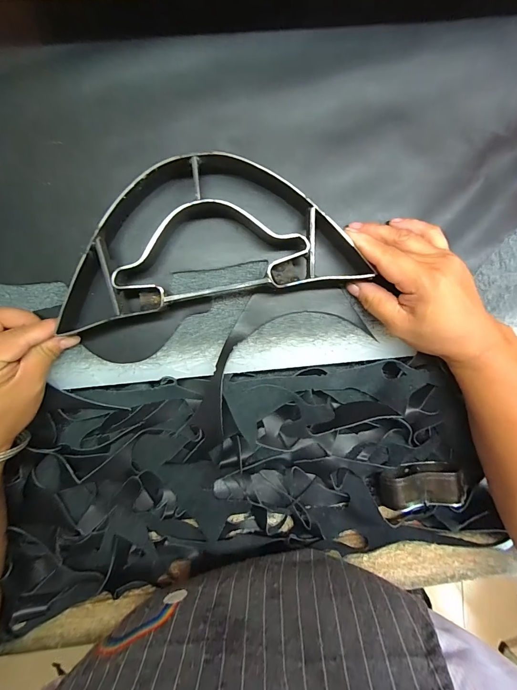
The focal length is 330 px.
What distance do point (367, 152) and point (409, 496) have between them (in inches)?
12.73

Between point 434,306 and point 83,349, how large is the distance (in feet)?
0.988

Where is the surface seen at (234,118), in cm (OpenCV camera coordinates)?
(-2.0, -19.5, 28.1)

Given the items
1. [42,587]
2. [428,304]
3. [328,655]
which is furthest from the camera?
[42,587]

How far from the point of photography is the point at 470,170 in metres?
0.305

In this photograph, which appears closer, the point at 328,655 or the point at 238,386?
the point at 328,655

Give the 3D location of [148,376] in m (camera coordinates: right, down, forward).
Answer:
(-0.102, 0.029, 0.304)

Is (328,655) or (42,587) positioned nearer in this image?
(328,655)

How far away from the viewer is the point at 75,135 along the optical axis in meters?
0.276

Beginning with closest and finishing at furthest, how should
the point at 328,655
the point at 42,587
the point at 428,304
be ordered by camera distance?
the point at 328,655
the point at 428,304
the point at 42,587

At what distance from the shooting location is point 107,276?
0.860 feet

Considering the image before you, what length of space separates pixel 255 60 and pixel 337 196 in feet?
0.436

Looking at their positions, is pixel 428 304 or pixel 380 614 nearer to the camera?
pixel 380 614

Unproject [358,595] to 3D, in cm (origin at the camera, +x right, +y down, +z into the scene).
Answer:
(6.6, 16.6, 21.7)

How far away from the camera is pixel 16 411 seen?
25.8 centimetres

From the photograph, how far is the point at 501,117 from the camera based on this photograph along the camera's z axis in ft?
0.990

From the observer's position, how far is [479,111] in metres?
0.299

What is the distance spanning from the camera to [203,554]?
1.079 ft

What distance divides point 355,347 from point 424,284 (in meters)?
0.087

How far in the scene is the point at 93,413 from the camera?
1.046 feet

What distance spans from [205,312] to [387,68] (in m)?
0.268

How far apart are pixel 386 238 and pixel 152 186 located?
0.207m

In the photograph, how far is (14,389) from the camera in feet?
0.836
